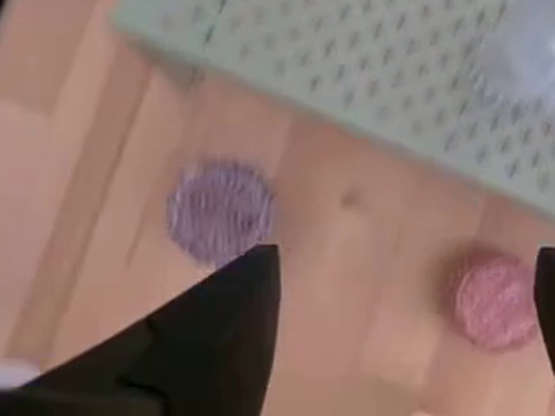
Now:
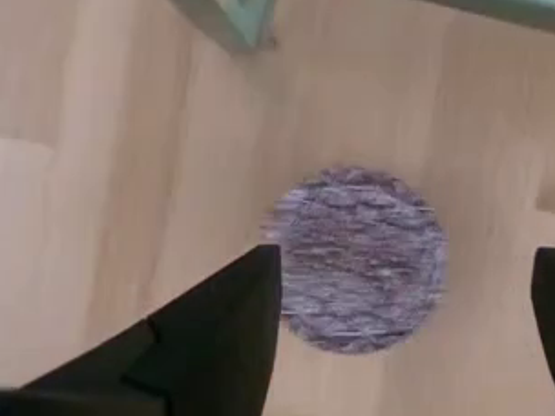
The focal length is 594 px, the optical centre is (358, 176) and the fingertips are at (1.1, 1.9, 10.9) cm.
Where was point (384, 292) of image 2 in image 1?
[237, 232]
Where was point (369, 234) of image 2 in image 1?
[234, 200]
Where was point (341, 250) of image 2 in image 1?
[217, 207]
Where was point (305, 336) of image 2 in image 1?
[189, 251]
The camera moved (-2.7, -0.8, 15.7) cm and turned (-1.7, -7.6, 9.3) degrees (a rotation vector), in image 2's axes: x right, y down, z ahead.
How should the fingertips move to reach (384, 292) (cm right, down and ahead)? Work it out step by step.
In image 1: (237, 232)
Lens distortion: small
With the camera's turn undone = (237, 232) rotated by (1.7, 7.6, -9.3) degrees = (326, 226)
Shift in y = 226 - 292 = -66 px
Pixels from centre = 226 - 176 = 50 px
Depth = (focal length * move down - pixels from centre * move ahead) / shift = (594 * (-0.8) - 50 * 15.7) / (-66) = (-475.2 - 785) / (-66) = -1260.2 / (-66) = 19.1 cm
Right of the camera = (x - centre x) * depth / focal length = (384 - 358) * 19.1 / 594 = 0.8 cm
Down from the camera = (y - centre y) * depth / focal length = (292 - 176) * 19.1 / 594 = 3.7 cm
Offset = (right, down, depth) - fingertips = (0.8, 3.7, 19.1) - (1.1, 1.9, 10.9) = (-0.3, 1.8, 8.2) cm
Between the fingers? no
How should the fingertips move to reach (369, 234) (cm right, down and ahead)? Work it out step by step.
In image 1: (234, 200)
Lens distortion: small
With the camera's turn undone = (234, 200) rotated by (1.7, 7.6, -9.3) degrees = (318, 195)
Shift in x = 318 - 369 = -51 px
Pixels from centre = 318 - 358 = -40 px
Depth = (focal length * move right - pixels from centre * move ahead) / shift = (594 * (-2.7) - (-40) * 15.7) / (-51) = (-1603.8 - (-628)) / (-51) = -975.8 / (-51) = 19.1 cm
Right of the camera = (x - centre x) * depth / focal length = (369 - 358) * 19.1 / 594 = 0.4 cm
Down from the camera = (y - centre y) * depth / focal length = (234 - 176) * 19.1 / 594 = 1.9 cm
Offset = (right, down, depth) - fingertips = (0.4, 1.9, 19.1) - (1.1, 1.9, 10.9) = (-0.7, 0.0, 8.2) cm
Between the fingers? no
